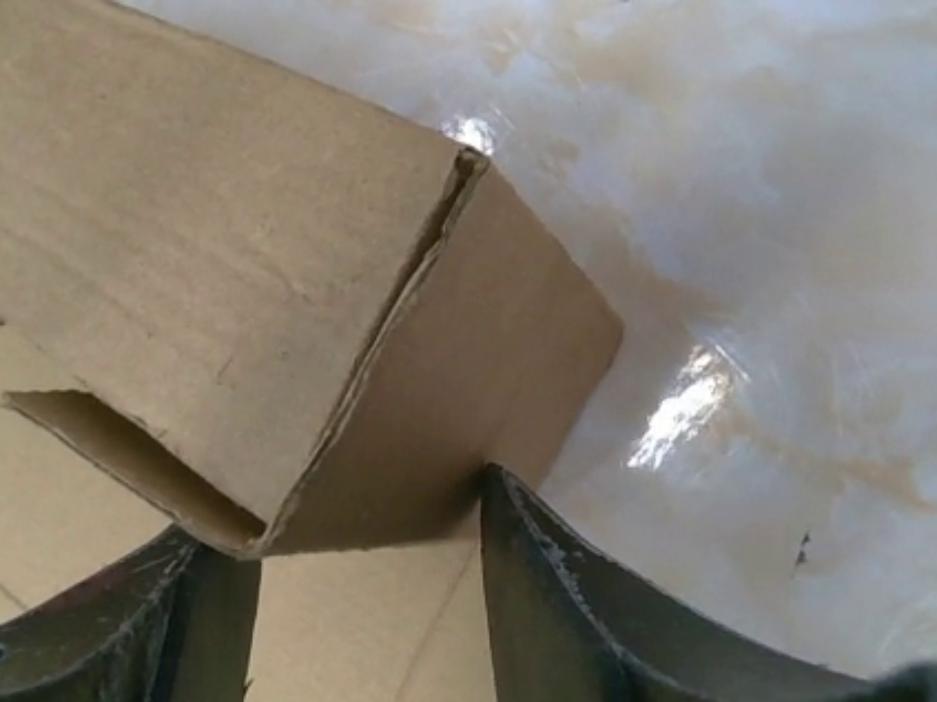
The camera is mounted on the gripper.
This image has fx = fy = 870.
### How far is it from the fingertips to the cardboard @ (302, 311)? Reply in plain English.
Estimated at 0.056 meters.

